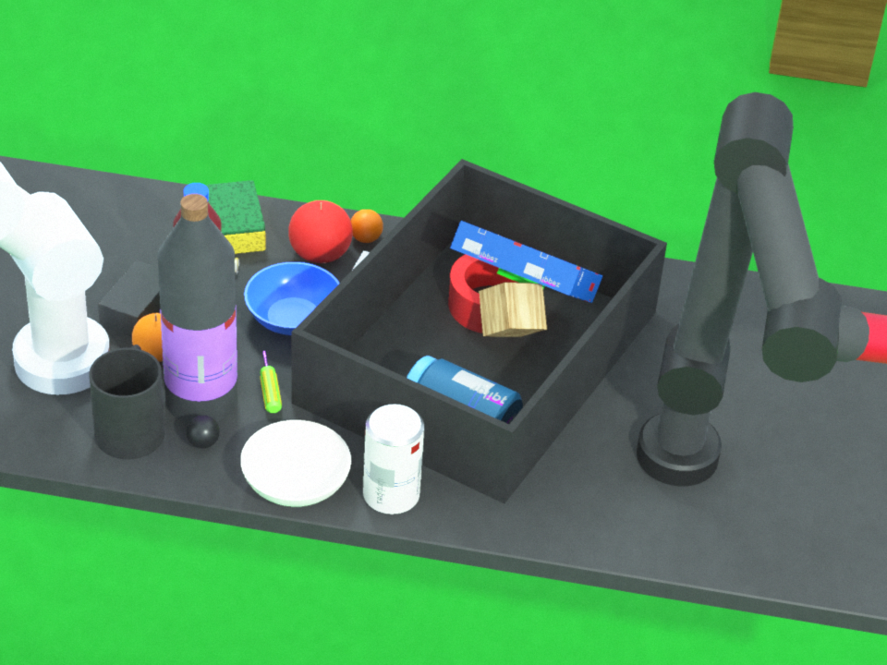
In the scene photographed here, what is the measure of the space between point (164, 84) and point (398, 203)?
0.599m

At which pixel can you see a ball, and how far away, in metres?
[367, 225], 2.719 metres

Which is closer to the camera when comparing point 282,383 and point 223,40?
point 282,383

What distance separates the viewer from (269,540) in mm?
3341

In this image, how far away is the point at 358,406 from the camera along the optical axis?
2458 millimetres

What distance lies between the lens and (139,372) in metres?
2.452

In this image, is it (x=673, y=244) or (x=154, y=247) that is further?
(x=673, y=244)

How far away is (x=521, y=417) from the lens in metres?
2.358

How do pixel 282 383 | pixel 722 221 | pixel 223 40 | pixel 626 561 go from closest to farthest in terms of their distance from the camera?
pixel 722 221 < pixel 626 561 < pixel 282 383 < pixel 223 40

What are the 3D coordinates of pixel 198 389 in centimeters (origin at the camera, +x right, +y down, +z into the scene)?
(-29.1, 6.7, 244.7)

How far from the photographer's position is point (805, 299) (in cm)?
209.5

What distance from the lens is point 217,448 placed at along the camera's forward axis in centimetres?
246.1

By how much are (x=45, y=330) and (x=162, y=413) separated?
6.98 inches

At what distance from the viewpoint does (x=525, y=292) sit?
2.542 m

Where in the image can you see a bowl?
[296, 463]

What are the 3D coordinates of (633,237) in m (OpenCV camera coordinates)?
(0.240, -0.120, 2.610)

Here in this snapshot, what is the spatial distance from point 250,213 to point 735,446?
70.8 cm

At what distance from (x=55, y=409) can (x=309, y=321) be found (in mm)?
328

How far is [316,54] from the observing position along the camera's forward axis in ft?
14.212
